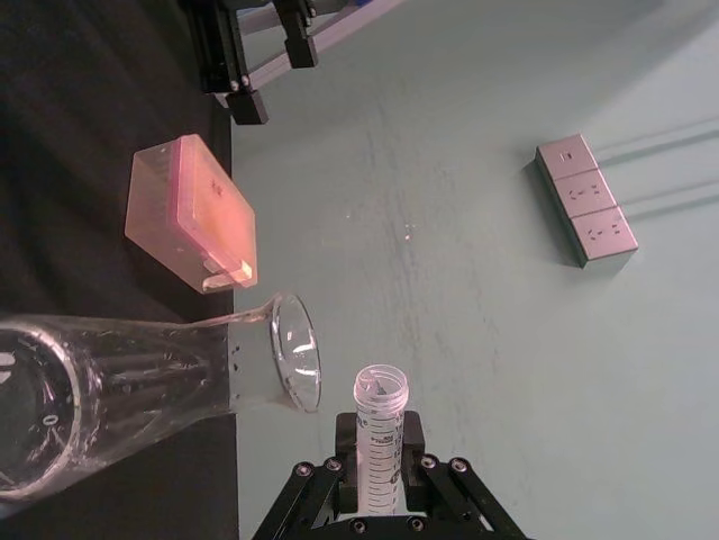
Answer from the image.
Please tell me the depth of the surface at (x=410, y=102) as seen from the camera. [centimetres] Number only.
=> 103.2
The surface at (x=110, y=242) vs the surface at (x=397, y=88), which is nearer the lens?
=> surface at (x=110, y=242)
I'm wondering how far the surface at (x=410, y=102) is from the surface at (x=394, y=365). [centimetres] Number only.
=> 61.5
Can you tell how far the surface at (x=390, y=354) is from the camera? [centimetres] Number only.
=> 79.3
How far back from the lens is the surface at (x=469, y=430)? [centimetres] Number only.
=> 71.4
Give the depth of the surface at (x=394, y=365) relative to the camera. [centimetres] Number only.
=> 78.3
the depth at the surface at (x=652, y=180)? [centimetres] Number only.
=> 83.2
